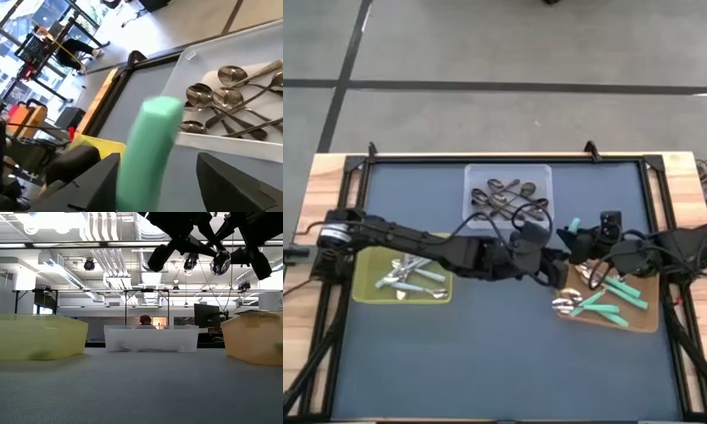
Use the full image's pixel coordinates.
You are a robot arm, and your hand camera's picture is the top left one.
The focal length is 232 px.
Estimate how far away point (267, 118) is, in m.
0.321
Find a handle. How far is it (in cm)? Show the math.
Position in the image: (147, 155)
Edge pixels: (119, 169), (162, 179)
Size in the image = sqrt((162 - 119)**2 + (179 - 169)**2) = 44 px
Actual size ~ 1.7 cm
Depth = focal length * actual size / size in the image = 232 * 1.7 / 44 = 9.0 cm
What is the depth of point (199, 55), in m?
0.453
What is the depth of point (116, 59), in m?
3.675
